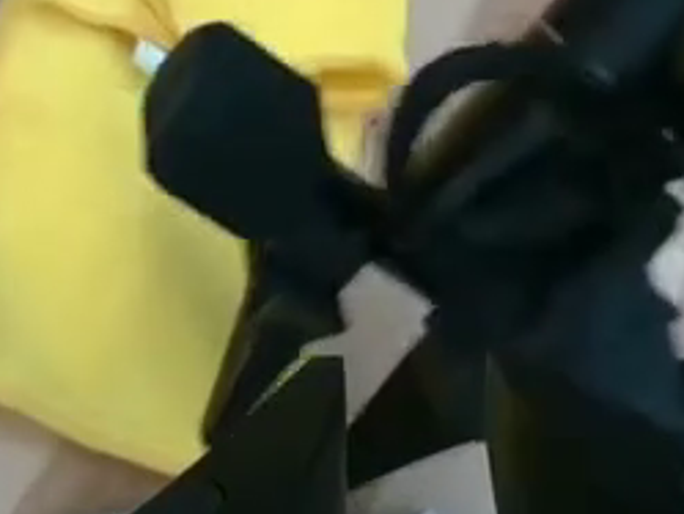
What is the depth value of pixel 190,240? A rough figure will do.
approx. 319 mm
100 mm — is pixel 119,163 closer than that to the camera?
no
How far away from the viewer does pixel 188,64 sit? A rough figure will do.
approx. 209 mm
